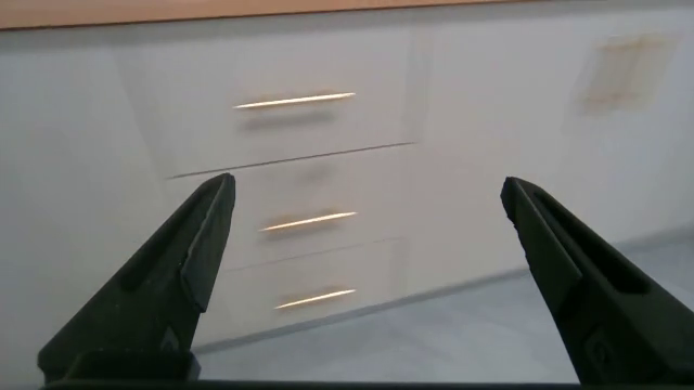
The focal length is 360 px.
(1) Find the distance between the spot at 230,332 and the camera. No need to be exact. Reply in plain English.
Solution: The camera is separated from the spot at 230,332 by 33 inches.
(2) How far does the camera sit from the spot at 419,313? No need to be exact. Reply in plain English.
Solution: Looking through the camera, the spot at 419,313 is about 37 inches away.
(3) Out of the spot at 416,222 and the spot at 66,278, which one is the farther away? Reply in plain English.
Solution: Measured from the camera, the farther of the spot at 416,222 and the spot at 66,278 is the spot at 416,222.
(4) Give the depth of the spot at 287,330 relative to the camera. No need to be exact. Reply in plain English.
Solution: The distance between the camera and the spot at 287,330 comes out to 35 inches.
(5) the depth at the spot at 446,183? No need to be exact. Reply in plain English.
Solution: Along the camera's viewing axis, the spot at 446,183 is 29 inches out.
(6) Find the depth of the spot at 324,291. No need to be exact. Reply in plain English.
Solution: The distance between the camera and the spot at 324,291 comes out to 33 inches.
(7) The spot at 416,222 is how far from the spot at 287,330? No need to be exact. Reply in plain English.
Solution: Straight-line distance, the spot at 287,330 to the spot at 416,222: 17 inches.
